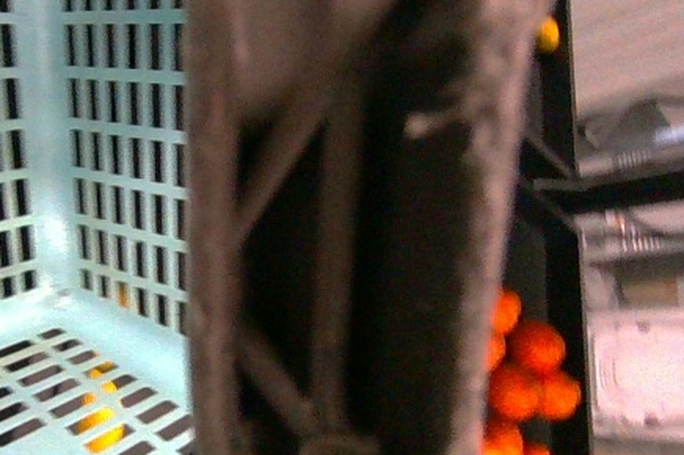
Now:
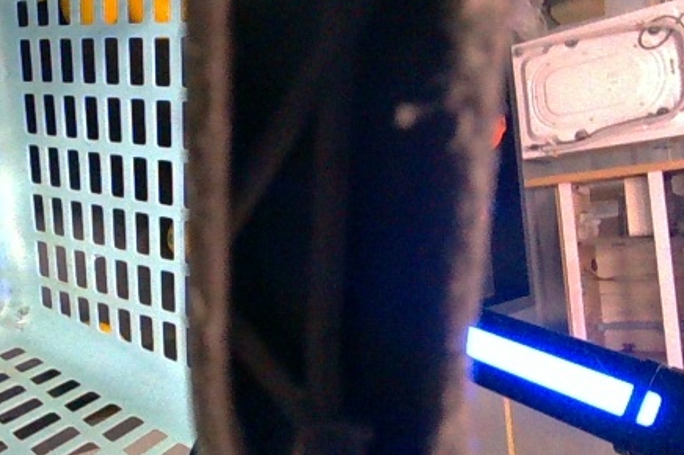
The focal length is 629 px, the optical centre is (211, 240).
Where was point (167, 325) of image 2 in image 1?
out of view
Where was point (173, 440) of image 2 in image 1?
out of view
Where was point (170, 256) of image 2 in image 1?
hidden
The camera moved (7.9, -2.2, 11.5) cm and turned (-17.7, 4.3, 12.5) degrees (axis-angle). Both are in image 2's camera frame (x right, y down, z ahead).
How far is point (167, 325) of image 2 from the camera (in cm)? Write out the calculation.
Same point in image 1: out of view, so can't triangulate
Depth ≈ 29.3 cm
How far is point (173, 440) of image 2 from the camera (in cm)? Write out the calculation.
Same point in image 1: out of view, so can't triangulate
Depth ≈ 27.6 cm
